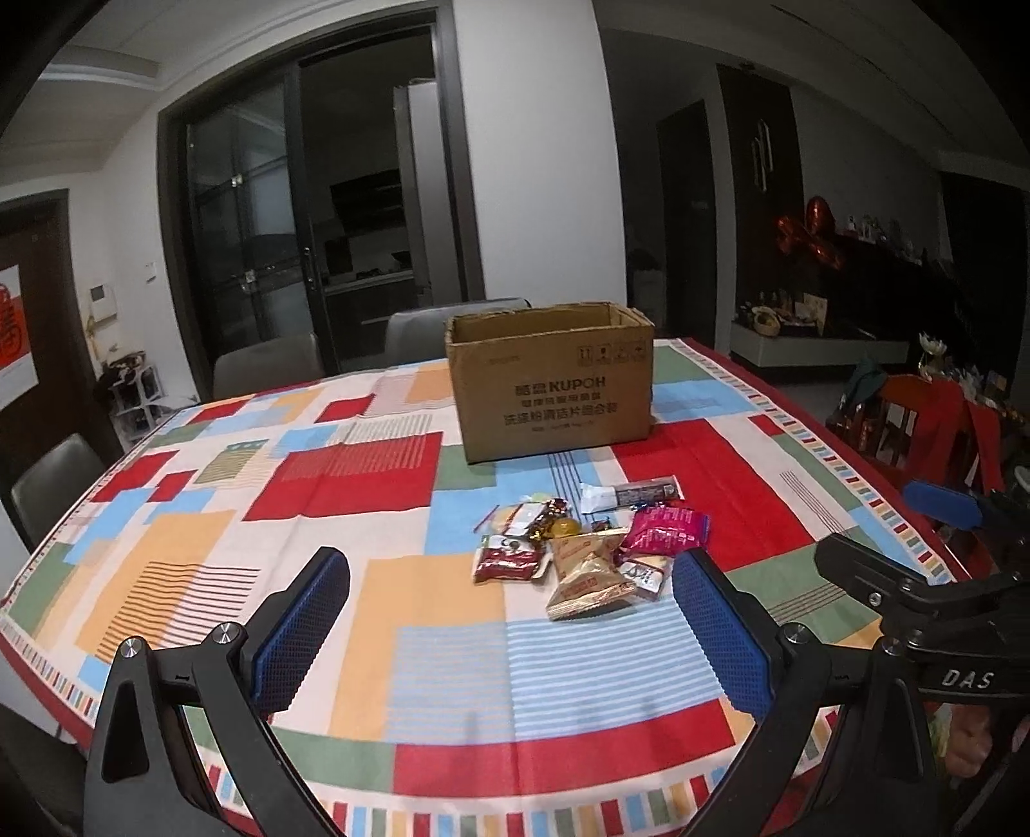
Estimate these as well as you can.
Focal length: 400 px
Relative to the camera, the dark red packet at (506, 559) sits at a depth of 12.4 inches.
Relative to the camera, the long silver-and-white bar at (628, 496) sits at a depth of 14.8 inches.
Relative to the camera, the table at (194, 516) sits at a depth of 16.7 inches.
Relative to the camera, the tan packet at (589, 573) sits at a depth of 10.7 inches.
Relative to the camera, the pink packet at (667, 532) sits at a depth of 12.1 inches.
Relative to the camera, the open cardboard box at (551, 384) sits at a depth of 17.1 inches.
